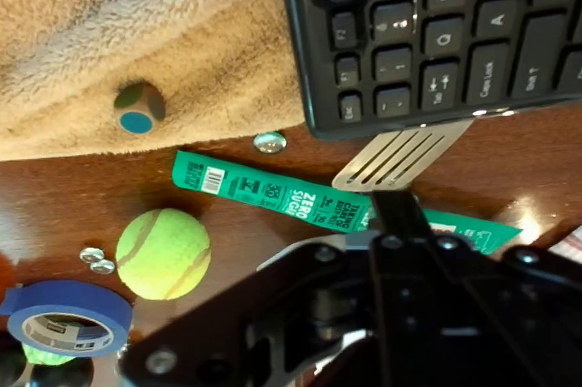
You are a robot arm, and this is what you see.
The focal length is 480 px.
[INFO] measured distance the green packet at <334, 209> to the tennis ball at <164, 242> (inches): 4.5
[INFO] the tennis ball at <164, 242> real width (inches): 2.4
[INFO] the keyboard at <457, 25> distance from viewpoint (inches): 6.9
[INFO] the tennis ball at <164, 242> z-depth (inches): 12.3
